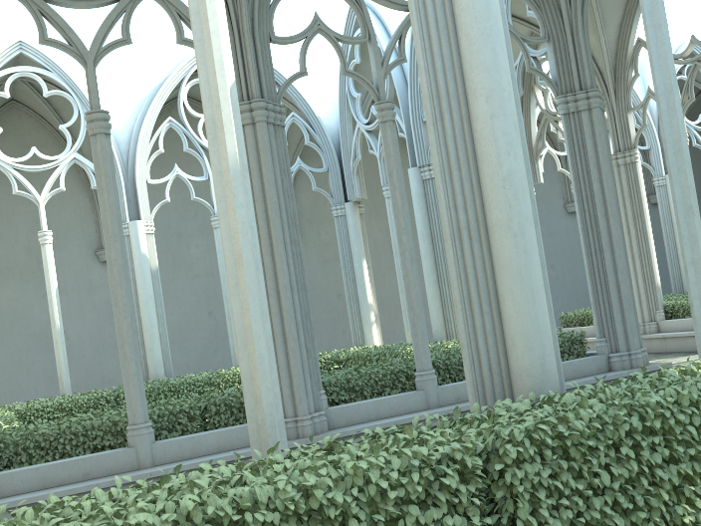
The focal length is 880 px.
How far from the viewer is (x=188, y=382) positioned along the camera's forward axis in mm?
16739

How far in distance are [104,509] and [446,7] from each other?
11.9 ft

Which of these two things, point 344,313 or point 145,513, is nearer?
point 145,513

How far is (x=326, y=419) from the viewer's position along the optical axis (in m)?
9.75

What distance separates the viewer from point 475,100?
17.8 ft

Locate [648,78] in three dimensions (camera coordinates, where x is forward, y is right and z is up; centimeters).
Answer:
(2420, 830, 514)

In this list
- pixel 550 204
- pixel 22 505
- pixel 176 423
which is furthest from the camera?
pixel 550 204

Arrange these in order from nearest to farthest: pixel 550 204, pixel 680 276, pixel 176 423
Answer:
pixel 176 423, pixel 680 276, pixel 550 204

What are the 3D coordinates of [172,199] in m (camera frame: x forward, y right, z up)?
(22.37, -4.43, 1.58)

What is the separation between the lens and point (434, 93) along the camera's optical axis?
18.2 feet

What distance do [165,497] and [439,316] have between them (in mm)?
12121

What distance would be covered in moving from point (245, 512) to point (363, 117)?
15.0 meters

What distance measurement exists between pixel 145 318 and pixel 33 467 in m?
8.78

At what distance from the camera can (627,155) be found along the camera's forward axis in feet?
57.6

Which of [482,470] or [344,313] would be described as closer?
[482,470]

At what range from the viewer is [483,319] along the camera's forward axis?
545 centimetres

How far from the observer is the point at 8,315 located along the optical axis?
67.8 feet

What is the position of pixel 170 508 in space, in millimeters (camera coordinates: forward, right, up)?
(3629, -728, -998)

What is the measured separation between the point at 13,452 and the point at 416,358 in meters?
4.45

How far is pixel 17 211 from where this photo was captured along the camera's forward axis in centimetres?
2099

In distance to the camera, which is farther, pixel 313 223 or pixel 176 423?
pixel 313 223

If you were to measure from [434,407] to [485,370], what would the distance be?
5029 millimetres

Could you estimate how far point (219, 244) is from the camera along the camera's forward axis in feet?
60.2
